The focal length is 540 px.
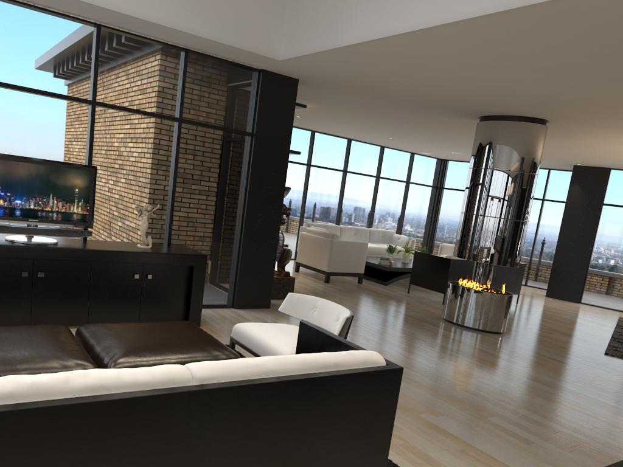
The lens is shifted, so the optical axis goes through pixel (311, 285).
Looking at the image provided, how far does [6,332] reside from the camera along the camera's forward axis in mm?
3018

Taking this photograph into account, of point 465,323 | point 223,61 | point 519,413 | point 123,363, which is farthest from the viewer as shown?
point 465,323

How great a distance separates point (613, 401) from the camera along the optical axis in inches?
192

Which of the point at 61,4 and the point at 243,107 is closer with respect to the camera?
the point at 61,4

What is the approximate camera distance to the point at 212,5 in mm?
4917

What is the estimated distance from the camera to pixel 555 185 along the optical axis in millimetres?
12201

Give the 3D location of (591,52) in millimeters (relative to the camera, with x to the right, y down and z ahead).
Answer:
(2010, -1668, 3854)

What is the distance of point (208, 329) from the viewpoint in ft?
17.7

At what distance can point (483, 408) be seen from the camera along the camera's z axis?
13.9ft

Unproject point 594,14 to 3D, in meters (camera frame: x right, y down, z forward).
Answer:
(1.67, -1.60, 3.18)

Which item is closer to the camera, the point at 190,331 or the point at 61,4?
the point at 190,331

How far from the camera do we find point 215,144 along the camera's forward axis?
5.91 meters

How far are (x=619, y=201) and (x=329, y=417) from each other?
10.4 metres

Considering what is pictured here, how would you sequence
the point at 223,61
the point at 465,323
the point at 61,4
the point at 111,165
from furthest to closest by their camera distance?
the point at 465,323 > the point at 223,61 > the point at 111,165 > the point at 61,4

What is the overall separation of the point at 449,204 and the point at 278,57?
9.03m

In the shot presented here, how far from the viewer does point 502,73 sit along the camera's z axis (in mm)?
4734

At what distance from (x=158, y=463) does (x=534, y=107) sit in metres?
5.72

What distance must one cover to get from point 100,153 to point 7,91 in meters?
0.91

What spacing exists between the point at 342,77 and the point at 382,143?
6122 millimetres

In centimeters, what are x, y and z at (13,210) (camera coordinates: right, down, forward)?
(-250, -63, 451)

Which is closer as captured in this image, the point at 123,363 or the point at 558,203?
the point at 123,363

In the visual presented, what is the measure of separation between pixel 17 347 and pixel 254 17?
3.86 meters

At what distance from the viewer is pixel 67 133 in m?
5.06
